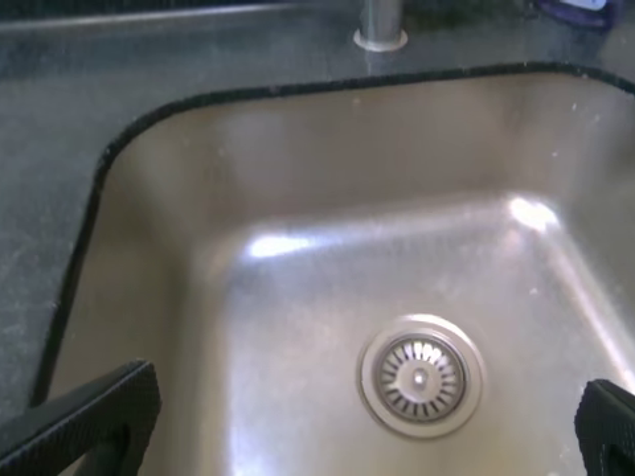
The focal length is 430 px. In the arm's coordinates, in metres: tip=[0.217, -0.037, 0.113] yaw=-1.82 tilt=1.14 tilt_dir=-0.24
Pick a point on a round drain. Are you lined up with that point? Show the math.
Round drain: pixel (418, 374)
Where the gripper would land if it went straight down: (372, 472)
Gap right in the picture ≈ 0.036 m
Gap up in the picture ≈ 0.100 m
Picture right, in the arm's axes = (cos(yaw), sin(yaw)) = (cos(-1.82), sin(-1.82)) = (-0.247, -0.969)
Picture up, in the arm's axes = (-sin(yaw), cos(yaw)) = (0.969, -0.247)
Move = gap right × picture right + gap up × picture up = 0.036 × (-0.247, -0.969) + 0.100 × (0.969, -0.247) = (0.088, -0.060) m
Target = tip + move = (0.217, -0.037) + (0.088, -0.060) = (0.305, -0.097) m
Length of the move = √(0.088² + (-0.060)²) = 0.107 m
Lined up (within 0.02 m)? 0.107 ≥ 0.02, so no
